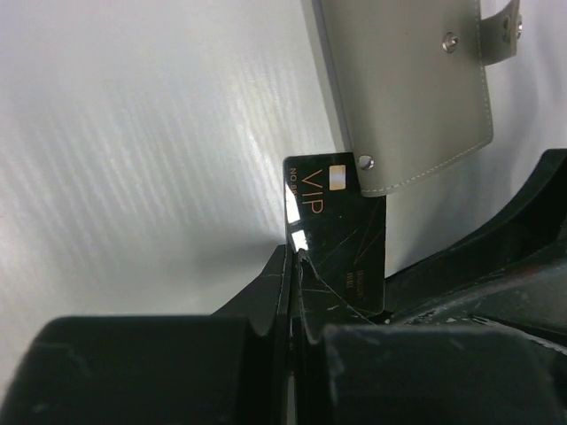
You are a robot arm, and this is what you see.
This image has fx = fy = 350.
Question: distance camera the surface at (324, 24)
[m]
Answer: Estimated at 0.138 metres.

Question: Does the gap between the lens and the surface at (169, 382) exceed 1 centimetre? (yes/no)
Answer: yes

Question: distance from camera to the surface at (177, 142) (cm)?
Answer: The surface at (177, 142) sits about 12.5 centimetres away.

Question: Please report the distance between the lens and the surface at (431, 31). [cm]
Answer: The surface at (431, 31) sits about 14.3 centimetres away.

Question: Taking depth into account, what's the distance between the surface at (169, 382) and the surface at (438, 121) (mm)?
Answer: Around 156 millimetres.

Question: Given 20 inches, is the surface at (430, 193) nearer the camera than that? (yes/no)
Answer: yes

